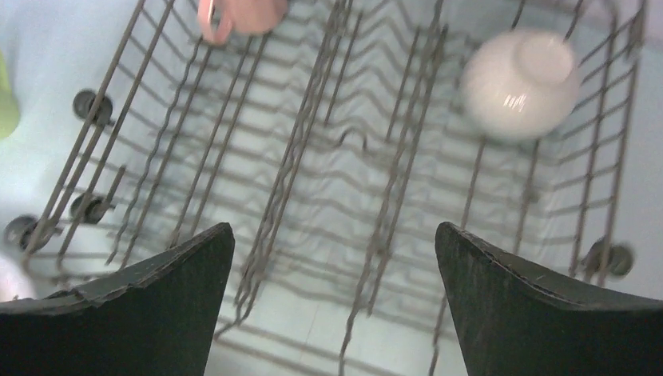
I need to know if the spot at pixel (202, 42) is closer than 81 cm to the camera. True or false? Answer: true
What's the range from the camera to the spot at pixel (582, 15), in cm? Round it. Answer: approx. 39 cm
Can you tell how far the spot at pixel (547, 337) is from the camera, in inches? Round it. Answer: approx. 3 in
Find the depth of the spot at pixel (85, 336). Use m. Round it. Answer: approx. 0.06 m
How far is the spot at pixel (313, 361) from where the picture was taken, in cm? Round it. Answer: approx. 34 cm
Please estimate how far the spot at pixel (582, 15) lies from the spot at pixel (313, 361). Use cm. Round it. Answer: approx. 48 cm
